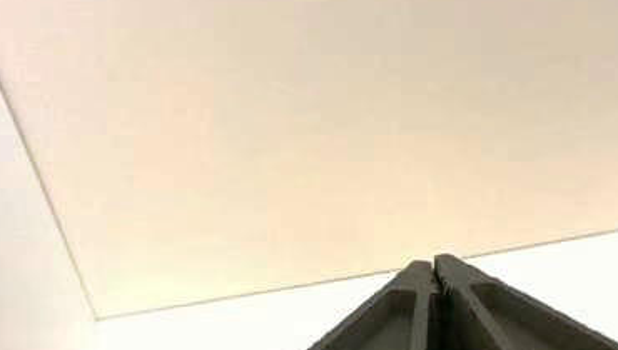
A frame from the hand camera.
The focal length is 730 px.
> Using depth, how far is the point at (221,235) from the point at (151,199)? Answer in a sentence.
I'd say 7.7 centimetres.
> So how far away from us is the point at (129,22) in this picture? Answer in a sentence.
The camera is 62.7 centimetres from the point at (129,22).
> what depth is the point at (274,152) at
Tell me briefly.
Roughly 68.8 centimetres.
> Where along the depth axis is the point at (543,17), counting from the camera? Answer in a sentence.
It's 62.1 centimetres away.
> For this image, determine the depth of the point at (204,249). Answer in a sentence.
I'd estimate 74.2 centimetres.
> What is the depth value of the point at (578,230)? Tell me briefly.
Approximately 73.5 centimetres.
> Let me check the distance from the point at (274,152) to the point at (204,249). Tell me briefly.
Straight line: 13.1 centimetres.
